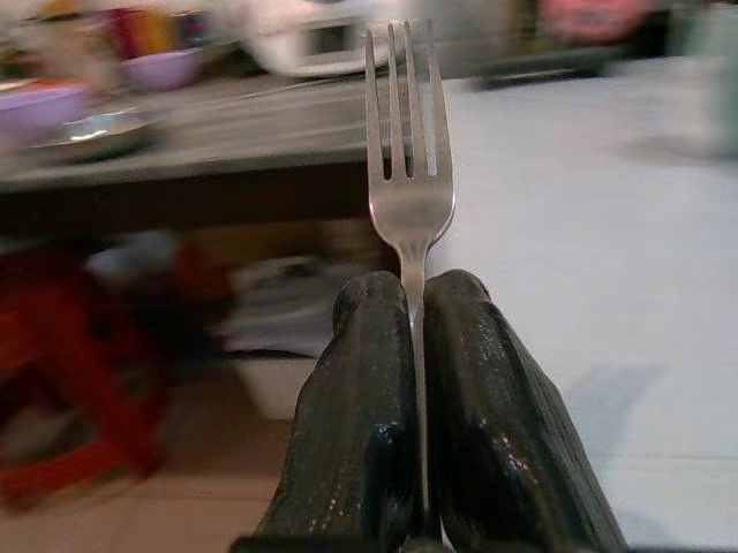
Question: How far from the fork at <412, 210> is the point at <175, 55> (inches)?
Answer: 42.3

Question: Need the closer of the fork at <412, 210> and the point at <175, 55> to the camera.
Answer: fork at <412, 210>

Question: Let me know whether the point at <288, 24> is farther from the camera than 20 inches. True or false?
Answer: True

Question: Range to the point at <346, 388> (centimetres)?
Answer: 6.2

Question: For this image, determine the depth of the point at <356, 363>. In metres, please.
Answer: 0.066

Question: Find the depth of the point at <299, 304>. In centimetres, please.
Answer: 99.9

